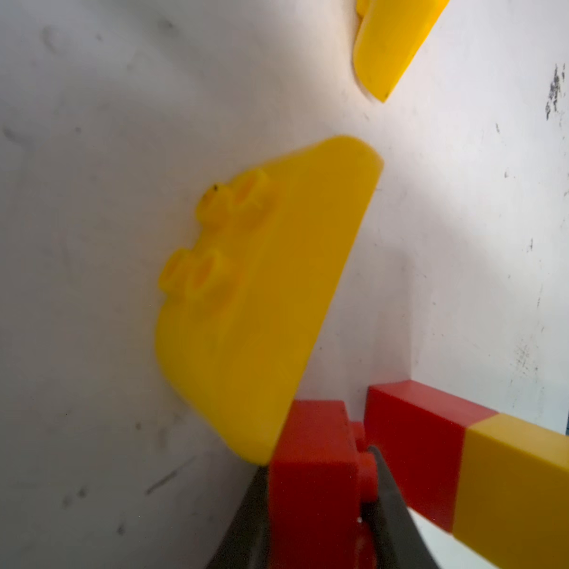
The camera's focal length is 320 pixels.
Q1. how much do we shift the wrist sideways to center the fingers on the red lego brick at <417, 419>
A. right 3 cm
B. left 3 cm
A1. A

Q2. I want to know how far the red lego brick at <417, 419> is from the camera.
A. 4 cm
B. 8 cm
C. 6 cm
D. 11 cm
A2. D

